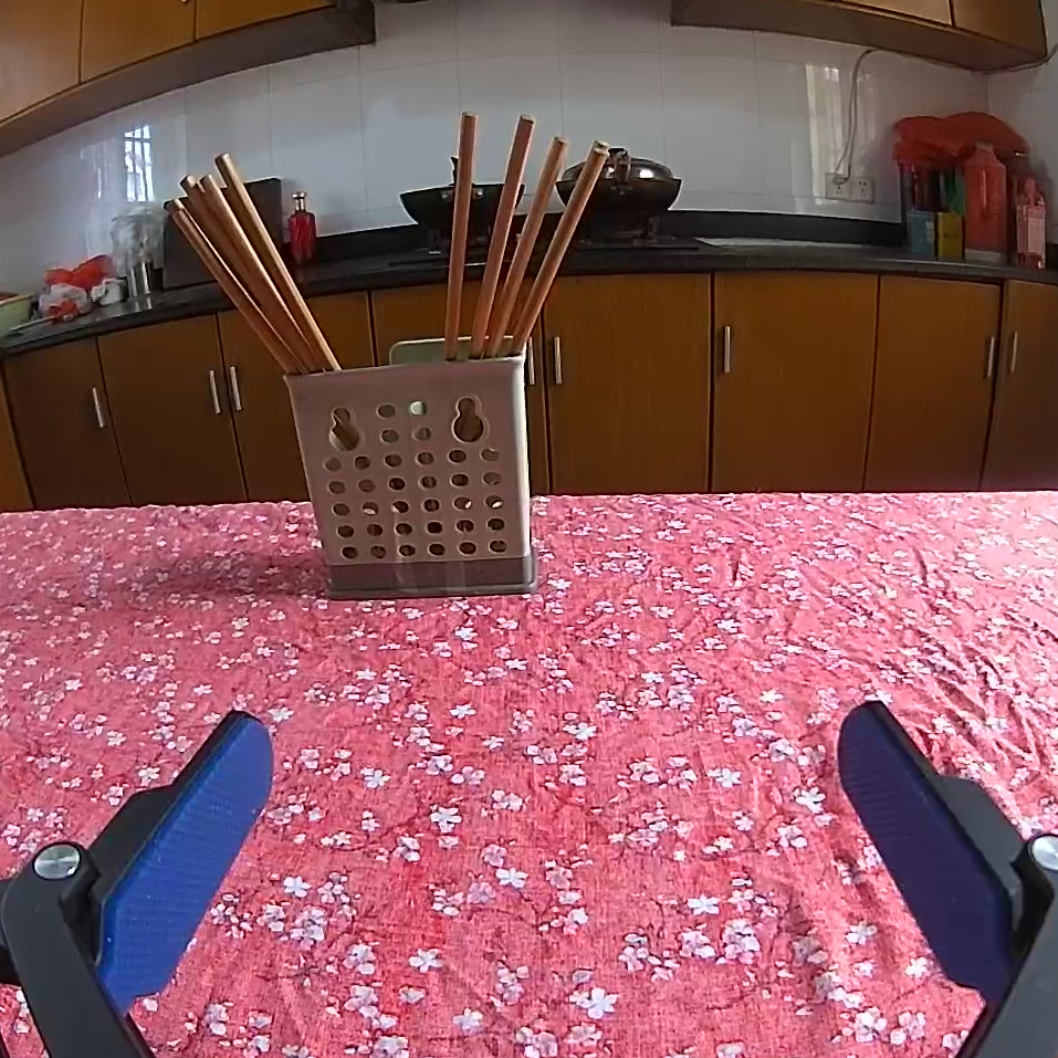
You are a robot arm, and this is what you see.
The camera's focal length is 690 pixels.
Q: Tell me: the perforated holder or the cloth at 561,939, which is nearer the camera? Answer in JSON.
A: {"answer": "cloth"}
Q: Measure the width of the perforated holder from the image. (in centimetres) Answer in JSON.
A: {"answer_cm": 12.9}
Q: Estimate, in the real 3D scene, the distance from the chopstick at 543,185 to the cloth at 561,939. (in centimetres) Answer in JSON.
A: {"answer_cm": 30.6}
